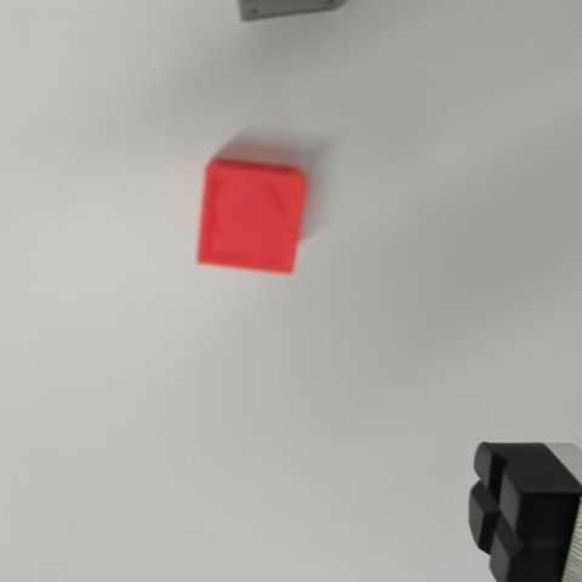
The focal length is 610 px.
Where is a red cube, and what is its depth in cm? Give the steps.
Pixel: (252, 205)
Edge pixels: (246, 266), (258, 164)
Apparent span = √((258 − 246)² + (266 − 164)²) = 103 px
Actual span ≈ 5.6 cm
Distance from the camera = focal length × actual span ÷ apparent span = 610 × 5.6 ÷ 103 = 33.2 cm
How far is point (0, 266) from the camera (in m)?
0.393
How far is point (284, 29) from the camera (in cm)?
34.8
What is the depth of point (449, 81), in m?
0.355
